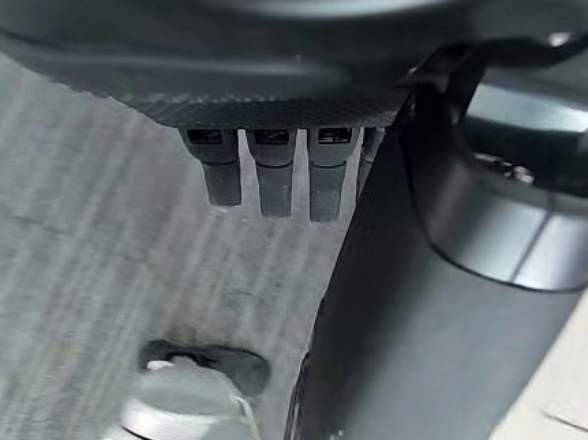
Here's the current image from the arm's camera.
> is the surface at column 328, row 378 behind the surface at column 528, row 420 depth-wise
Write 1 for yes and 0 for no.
0
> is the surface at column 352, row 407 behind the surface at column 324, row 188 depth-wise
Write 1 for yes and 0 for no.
0
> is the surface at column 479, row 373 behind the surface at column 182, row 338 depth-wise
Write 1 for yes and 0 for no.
0
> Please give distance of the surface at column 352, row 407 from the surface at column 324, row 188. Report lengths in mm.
106 mm.
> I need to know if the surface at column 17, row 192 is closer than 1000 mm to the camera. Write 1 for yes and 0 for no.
1
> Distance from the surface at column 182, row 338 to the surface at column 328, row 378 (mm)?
559 mm.
